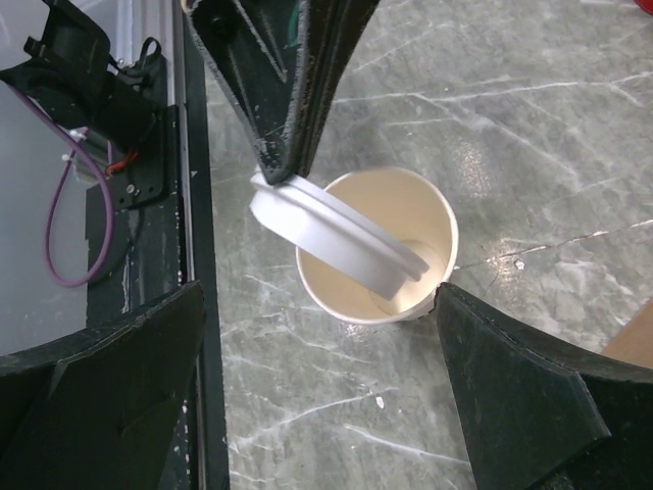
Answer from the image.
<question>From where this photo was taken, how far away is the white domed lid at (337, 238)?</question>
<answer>approximately 14.3 centimeters</answer>
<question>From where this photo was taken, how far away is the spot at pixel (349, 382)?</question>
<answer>approximately 30.7 centimeters</answer>
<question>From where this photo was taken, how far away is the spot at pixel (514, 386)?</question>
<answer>approximately 8.6 centimeters</answer>
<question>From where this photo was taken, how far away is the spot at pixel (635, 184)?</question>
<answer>approximately 27.6 centimeters</answer>
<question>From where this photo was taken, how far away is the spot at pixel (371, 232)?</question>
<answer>approximately 14.3 centimeters</answer>
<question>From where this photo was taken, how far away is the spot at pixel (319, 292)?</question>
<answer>approximately 22.4 centimeters</answer>
